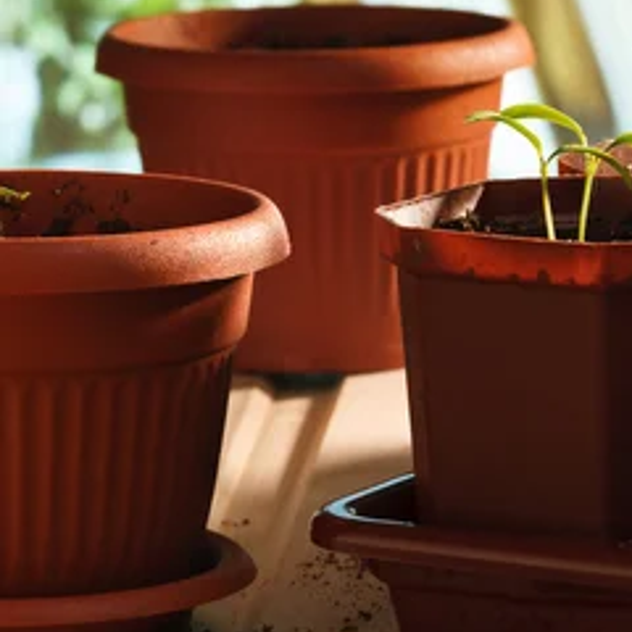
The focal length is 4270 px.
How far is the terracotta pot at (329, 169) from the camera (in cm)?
132.6
